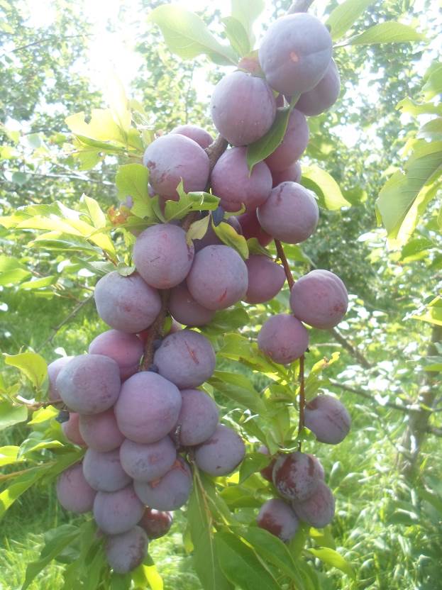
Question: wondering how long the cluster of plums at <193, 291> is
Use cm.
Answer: 35.2 cm

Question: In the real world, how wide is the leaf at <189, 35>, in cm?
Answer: 2.6 cm

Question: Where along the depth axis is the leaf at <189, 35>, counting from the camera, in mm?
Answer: 498 mm

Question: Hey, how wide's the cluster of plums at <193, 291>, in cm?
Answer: 16.4 cm

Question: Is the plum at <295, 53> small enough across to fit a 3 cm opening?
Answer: Nope

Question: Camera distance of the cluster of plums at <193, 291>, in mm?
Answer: 478 mm

